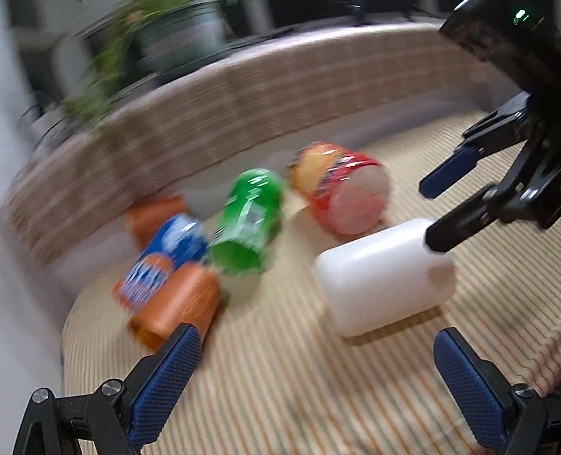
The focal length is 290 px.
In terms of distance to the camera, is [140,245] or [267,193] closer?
[267,193]

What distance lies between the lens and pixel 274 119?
0.40 m

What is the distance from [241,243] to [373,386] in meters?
0.18

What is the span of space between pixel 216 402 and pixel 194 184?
0.30 m

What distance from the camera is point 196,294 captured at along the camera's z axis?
251 mm

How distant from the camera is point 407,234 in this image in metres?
0.20

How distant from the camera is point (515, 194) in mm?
100

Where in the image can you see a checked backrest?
[266,92]

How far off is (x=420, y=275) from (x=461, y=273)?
0.09 metres

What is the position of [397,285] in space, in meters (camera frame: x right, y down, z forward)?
(0.081, 0.040, 0.188)

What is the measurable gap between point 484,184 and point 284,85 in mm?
308

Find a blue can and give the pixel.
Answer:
(159,256)

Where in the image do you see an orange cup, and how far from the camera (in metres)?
[177, 303], 0.235 metres

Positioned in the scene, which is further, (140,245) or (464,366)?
(140,245)

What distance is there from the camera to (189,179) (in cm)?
41.0

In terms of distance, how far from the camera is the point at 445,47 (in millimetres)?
403

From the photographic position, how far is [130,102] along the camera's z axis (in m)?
0.36

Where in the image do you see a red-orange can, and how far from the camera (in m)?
(341, 195), 0.274 m

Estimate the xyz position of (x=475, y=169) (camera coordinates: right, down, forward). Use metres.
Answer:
(0.276, -0.089, 0.342)

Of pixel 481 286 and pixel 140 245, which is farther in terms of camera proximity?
pixel 140 245

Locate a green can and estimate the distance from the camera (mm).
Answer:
[248,223], 295 mm

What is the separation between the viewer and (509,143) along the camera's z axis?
151 mm
